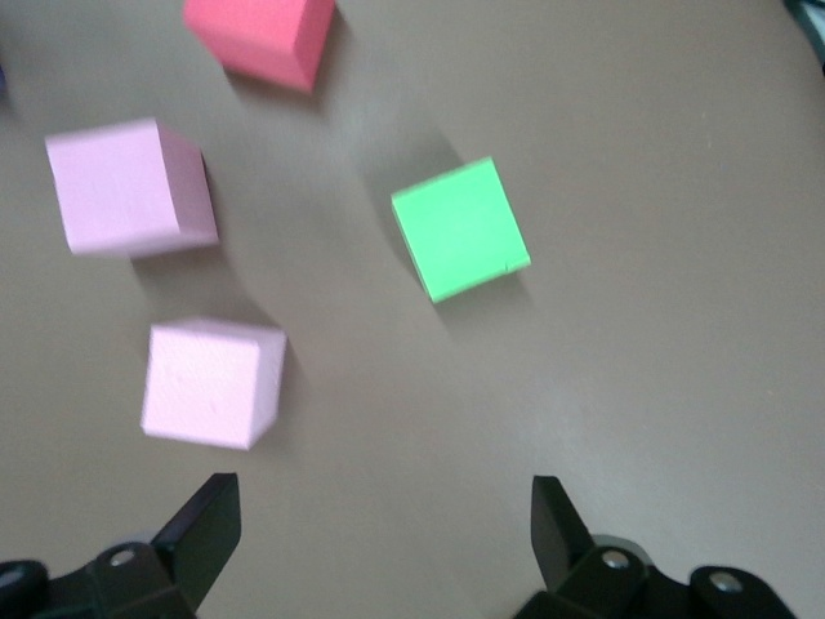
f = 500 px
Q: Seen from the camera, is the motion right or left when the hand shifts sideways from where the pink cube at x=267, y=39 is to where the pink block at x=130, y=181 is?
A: Left.
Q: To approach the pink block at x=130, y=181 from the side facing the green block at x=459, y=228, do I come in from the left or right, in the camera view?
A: Right.
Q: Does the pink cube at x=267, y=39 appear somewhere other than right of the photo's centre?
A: Yes.
